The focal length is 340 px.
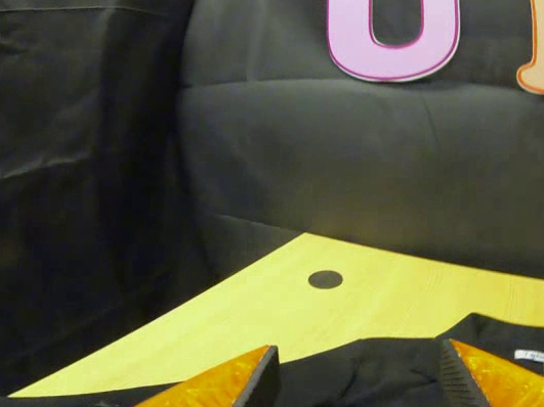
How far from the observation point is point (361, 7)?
0.533 metres

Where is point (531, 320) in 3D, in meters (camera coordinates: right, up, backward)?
(0.336, -0.174, -0.323)

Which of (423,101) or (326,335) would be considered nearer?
(326,335)

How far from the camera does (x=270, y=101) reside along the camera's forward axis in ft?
2.376

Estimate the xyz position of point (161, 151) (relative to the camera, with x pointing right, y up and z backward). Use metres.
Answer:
(-0.318, 0.168, -0.913)

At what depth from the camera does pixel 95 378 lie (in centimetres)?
31.7

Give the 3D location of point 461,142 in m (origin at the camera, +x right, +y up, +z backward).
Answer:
(0.310, 0.125, -0.494)

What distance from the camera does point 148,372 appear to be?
33.3 centimetres

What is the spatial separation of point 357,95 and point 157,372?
0.599 m

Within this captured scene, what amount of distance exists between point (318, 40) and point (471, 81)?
12.49 inches

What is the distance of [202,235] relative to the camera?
1.017 meters

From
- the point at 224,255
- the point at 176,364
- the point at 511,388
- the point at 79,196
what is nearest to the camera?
the point at 511,388

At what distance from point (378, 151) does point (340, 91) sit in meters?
0.154

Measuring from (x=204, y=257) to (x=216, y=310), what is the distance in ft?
2.069

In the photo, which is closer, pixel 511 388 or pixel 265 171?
pixel 511 388

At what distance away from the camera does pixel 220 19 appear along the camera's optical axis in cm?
76.2

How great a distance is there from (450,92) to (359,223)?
34.3 centimetres

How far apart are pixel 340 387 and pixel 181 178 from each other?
844 mm

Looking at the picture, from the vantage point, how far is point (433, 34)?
1.536ft

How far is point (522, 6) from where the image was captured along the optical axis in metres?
0.347

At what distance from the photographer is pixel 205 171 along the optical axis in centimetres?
92.6

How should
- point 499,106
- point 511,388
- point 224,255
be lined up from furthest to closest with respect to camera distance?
point 224,255
point 499,106
point 511,388
